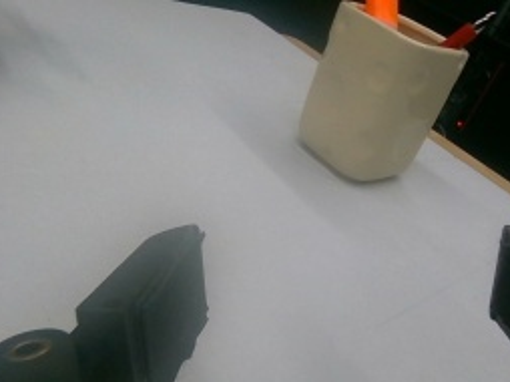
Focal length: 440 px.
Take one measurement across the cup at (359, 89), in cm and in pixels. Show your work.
True size ~ 9.4 cm
Edge pixels: (317, 68), (430, 124)
Apparent size = sqrt((430 - 317)**2 + (124 - 68)**2) = 126 px
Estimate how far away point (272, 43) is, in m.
0.570
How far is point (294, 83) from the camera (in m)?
0.471
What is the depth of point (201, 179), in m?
0.266
